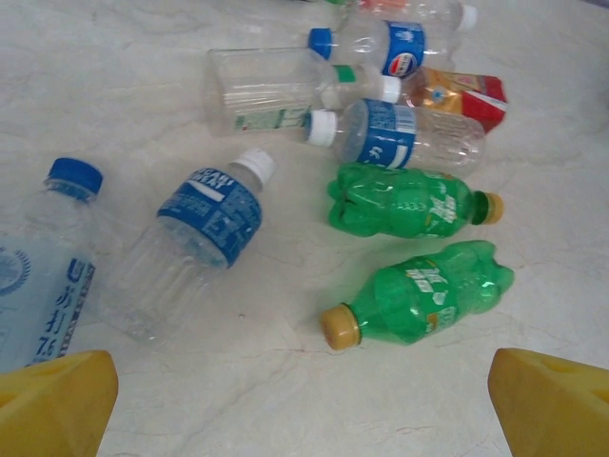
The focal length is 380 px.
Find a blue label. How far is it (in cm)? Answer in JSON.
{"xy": [210, 202], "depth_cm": 24.4}
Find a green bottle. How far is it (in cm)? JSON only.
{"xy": [413, 299], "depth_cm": 26.4}
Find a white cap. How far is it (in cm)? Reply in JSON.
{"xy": [322, 129], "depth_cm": 31.6}
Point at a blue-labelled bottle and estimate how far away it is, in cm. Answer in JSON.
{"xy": [48, 268], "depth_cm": 21.4}
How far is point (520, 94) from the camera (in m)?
0.472
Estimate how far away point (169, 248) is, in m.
0.240
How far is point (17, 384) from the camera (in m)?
0.072
